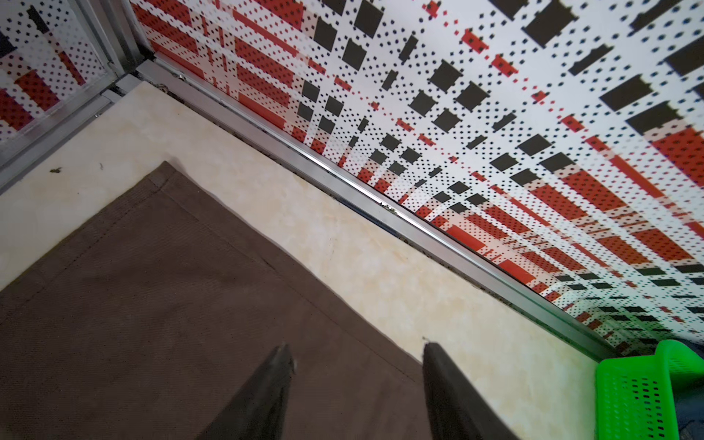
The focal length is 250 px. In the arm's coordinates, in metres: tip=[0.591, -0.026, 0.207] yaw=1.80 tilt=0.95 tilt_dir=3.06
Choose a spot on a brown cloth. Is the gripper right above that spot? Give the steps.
Brown cloth: pixel (143, 319)
Where the gripper would land: (284, 342)
Error right in the picture: about -0.124 m
Error up in the picture: about 0.020 m
Picture right, in the arm's axes = (cos(yaw), sin(yaw)) = (cos(1.80), sin(1.80)) = (-0.227, 0.974)
Picture up, in the arm's axes = (-sin(yaw), cos(yaw)) = (-0.974, -0.227)
Move = error right * picture right + error up * picture up = -0.124 * (-0.227, 0.974) + 0.020 * (-0.974, -0.227) = (0.009, -0.125) m
New position = tip + move = (0.591, -0.026) + (0.009, -0.125) = (0.600, -0.151) m
Distance to move = sqrt(0.009^2 + (-0.125)^2) = 0.125 m
Lined up (within 0.02 m)? 0.125 >= 0.02, so no
